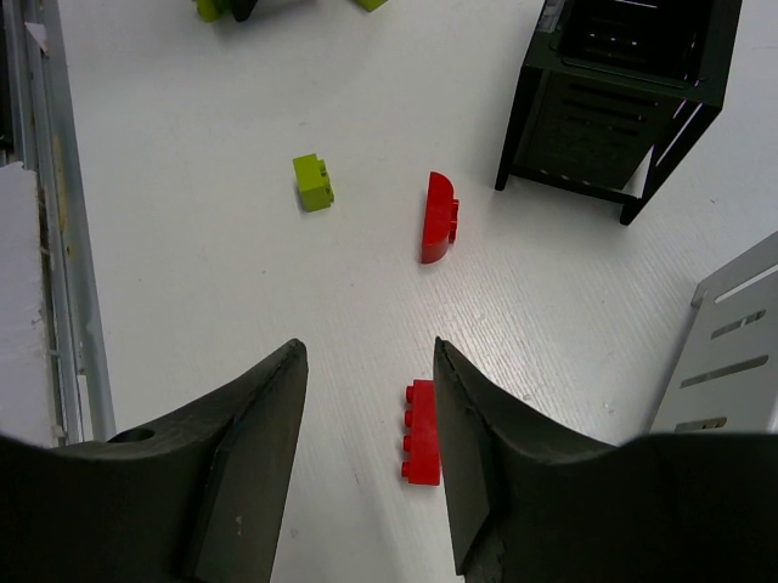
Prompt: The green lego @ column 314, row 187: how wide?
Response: About 25 millimetres across.

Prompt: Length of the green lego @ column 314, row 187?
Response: close to 43 millimetres

